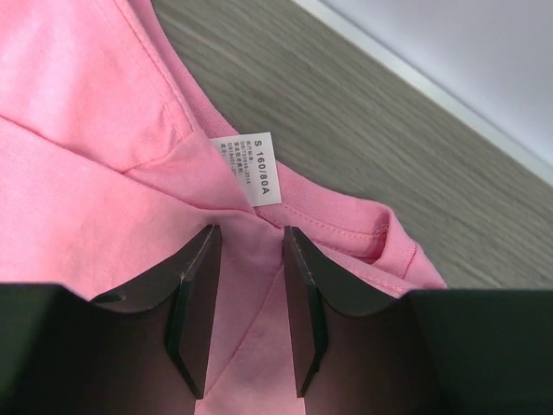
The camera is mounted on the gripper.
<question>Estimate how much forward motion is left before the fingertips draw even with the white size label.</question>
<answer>0.024m</answer>
